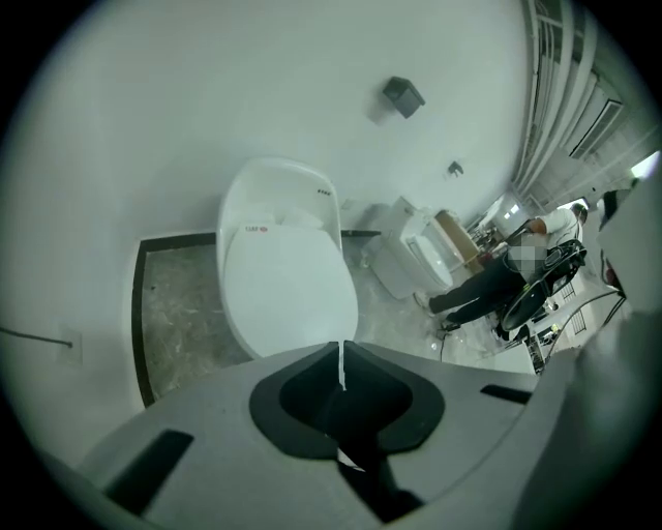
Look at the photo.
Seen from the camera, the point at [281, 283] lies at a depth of 39.1 centimeters.
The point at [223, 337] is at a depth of 56.4 centimeters.
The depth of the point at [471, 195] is 204.7 centimeters.
